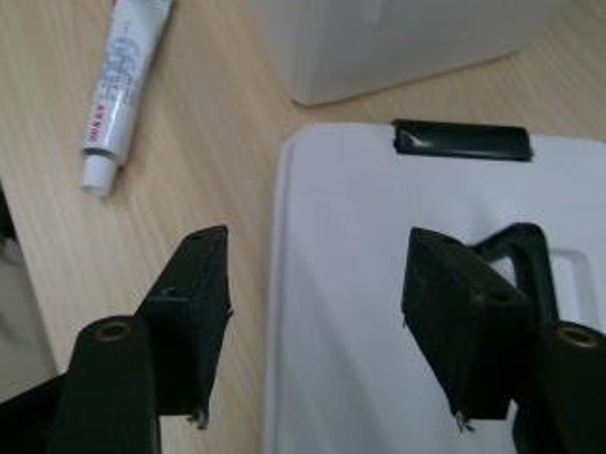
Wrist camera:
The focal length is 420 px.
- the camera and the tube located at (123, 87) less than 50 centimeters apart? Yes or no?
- Yes
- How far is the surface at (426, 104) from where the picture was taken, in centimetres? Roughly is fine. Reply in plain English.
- I'd say 25 centimeters.
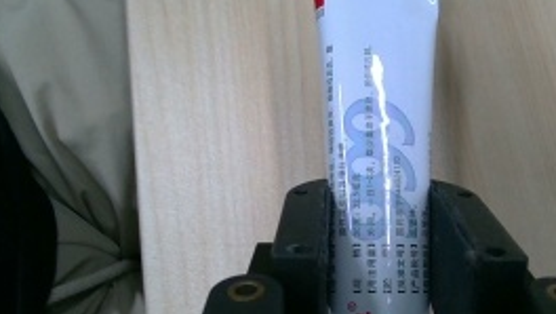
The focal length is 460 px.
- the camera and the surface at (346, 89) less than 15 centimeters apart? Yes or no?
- Yes
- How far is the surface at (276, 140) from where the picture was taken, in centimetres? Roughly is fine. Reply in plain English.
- I'd say 15 centimeters.
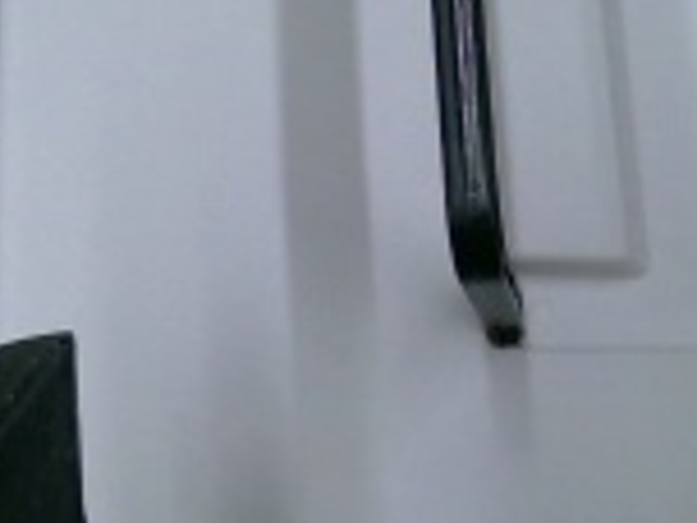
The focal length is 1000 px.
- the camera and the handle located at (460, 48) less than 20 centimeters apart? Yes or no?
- Yes
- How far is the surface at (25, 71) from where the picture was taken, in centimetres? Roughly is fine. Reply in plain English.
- I'd say 16 centimeters.
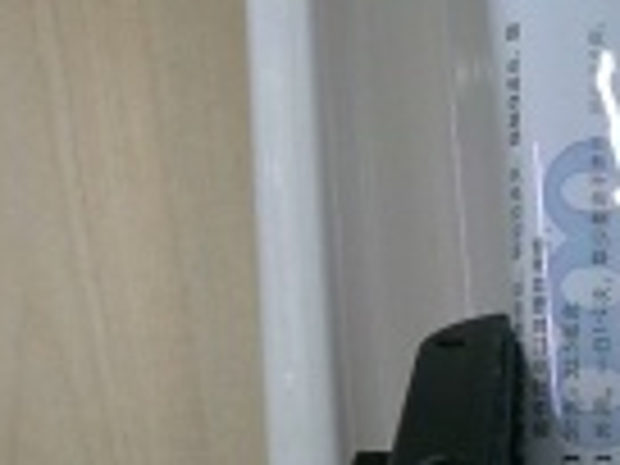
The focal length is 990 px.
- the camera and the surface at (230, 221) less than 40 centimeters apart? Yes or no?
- Yes
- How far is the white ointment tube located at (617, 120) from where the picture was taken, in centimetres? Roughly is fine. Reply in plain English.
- I'd say 9 centimeters.
